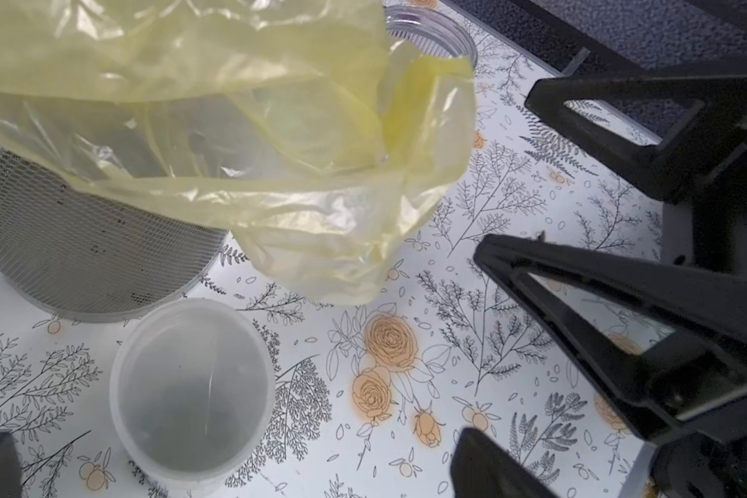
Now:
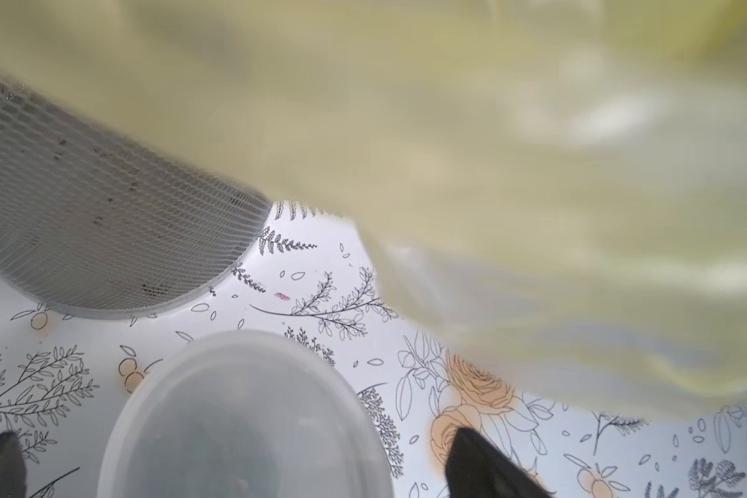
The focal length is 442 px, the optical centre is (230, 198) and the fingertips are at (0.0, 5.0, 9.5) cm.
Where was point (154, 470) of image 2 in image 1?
[139, 406]
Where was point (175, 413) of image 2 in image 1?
[147, 365]
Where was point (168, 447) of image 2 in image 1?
[145, 390]
